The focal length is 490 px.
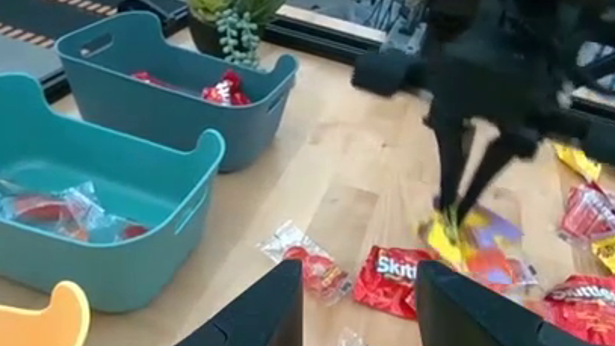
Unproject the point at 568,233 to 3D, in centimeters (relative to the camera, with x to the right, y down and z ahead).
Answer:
(25.6, 5.9, 46.7)

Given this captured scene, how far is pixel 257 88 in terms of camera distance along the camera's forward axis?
527 mm

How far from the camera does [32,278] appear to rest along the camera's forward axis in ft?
1.009

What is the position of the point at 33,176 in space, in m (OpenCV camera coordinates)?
(-0.226, 0.003, 0.410)

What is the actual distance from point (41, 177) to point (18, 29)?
8.817 ft

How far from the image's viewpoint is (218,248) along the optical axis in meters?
0.383

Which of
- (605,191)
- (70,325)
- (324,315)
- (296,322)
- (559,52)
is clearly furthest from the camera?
(605,191)

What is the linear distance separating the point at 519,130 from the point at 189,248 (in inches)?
9.29

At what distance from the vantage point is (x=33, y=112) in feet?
1.333

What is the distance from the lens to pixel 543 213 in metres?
0.488

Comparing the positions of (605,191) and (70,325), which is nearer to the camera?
(70,325)

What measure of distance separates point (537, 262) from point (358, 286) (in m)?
0.178

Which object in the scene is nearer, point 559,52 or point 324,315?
point 559,52

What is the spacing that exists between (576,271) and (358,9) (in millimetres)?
3077

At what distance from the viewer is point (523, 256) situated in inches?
16.94

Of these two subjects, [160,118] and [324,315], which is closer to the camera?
[324,315]

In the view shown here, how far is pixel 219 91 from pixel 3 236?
0.276 m

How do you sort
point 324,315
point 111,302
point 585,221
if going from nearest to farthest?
point 111,302 < point 324,315 < point 585,221

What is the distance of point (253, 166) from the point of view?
18.84 inches

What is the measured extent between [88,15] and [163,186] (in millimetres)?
2904

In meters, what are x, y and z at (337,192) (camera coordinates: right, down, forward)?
(0.029, 0.019, 0.467)

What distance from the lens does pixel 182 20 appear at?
0.715m

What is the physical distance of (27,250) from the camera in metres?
0.281
